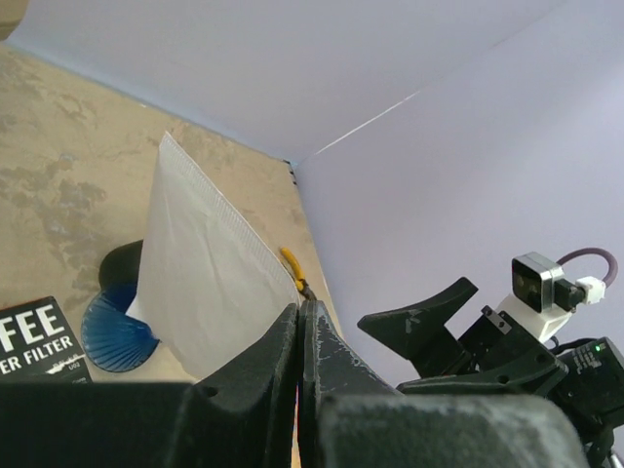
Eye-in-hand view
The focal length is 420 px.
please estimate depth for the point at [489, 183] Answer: roughly 32.8 inches
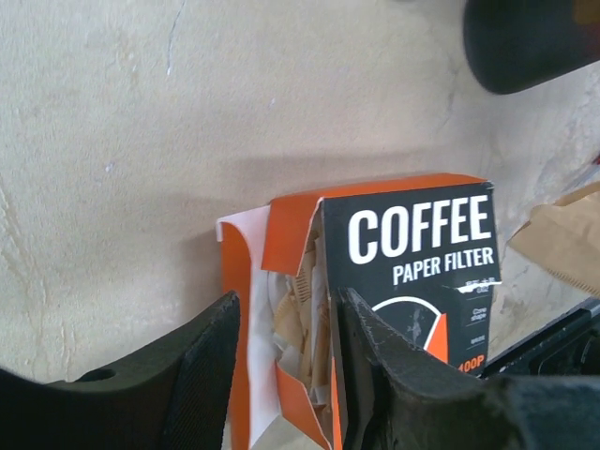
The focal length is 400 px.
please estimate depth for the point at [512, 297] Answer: roughly 14.5 inches
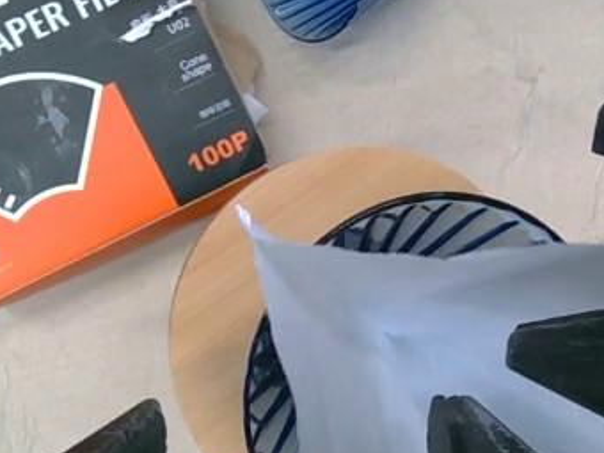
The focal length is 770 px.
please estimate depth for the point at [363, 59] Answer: roughly 14.9 inches
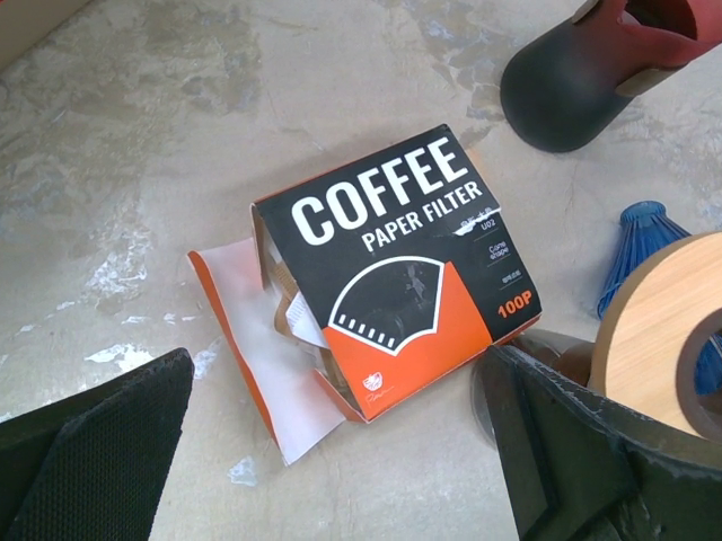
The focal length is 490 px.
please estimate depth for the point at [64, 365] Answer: roughly 10.8 inches
